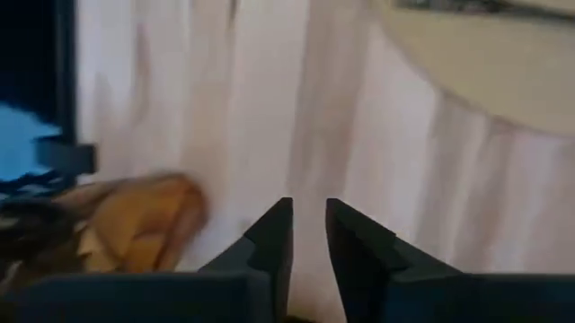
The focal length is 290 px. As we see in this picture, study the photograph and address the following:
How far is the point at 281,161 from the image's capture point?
222mm

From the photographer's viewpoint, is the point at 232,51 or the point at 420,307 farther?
the point at 232,51

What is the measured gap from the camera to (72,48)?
23.1 cm

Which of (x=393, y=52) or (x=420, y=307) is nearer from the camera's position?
(x=420, y=307)

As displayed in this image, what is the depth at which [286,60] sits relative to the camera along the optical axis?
0.204m

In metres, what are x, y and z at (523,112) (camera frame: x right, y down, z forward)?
(0.153, -0.032, 0.185)

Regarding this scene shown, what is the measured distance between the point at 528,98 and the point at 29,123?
0.384 meters

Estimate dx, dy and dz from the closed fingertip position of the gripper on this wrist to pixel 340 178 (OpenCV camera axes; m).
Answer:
(0.031, -0.007, 0.108)

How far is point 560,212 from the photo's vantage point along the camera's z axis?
0.195m

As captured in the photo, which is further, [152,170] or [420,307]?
[152,170]

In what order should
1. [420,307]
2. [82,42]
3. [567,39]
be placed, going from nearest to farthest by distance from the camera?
[420,307] → [567,39] → [82,42]

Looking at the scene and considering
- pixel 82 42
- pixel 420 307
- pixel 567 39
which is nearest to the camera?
pixel 420 307

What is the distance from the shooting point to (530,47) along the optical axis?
0.176 m

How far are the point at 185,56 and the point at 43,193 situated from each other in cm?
19.3

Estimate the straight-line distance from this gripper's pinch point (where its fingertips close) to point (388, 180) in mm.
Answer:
120

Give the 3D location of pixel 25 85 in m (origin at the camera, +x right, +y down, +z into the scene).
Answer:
(-0.218, -0.066, 0.246)

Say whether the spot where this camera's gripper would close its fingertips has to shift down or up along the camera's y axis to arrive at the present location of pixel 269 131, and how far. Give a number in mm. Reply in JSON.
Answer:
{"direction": "up", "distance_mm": 42}

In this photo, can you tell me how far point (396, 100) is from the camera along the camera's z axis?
0.197 metres

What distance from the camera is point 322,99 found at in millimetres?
206

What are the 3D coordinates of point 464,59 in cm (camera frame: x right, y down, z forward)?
(11.5, -6.5, 18.4)

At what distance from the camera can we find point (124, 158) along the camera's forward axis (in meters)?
0.246

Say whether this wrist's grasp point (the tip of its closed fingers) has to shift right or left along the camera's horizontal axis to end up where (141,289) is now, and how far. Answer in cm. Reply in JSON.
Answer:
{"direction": "left", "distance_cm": 2.7}

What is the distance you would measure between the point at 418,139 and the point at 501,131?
0.169 feet

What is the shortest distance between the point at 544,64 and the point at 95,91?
31.7 cm

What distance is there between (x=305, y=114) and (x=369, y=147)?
0.167 ft

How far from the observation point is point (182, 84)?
8.72 inches
